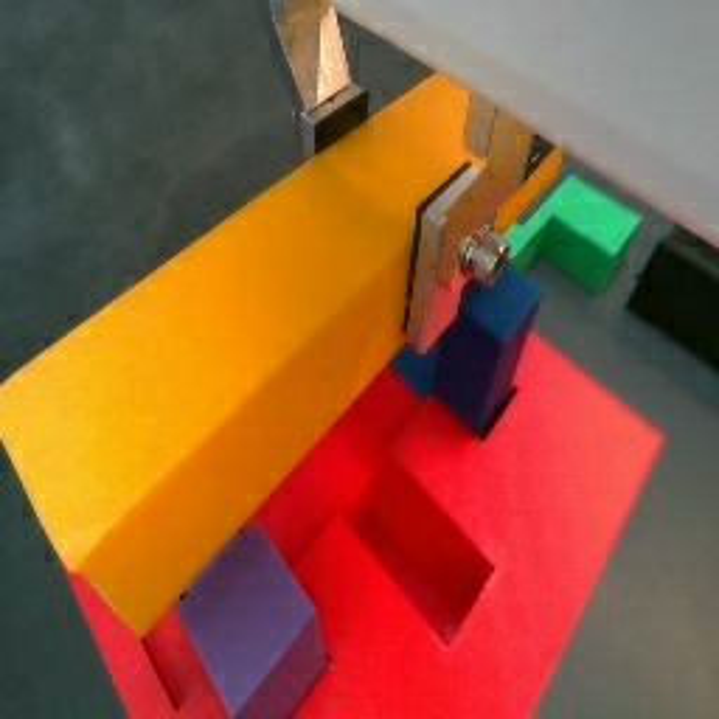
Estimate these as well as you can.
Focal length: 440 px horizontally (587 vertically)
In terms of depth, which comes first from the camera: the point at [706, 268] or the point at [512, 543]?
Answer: The point at [512, 543].
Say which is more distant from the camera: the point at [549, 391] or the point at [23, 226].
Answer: The point at [23, 226].
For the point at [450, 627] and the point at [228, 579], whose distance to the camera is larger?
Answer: The point at [450, 627].
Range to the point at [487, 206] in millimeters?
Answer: 109 mm.
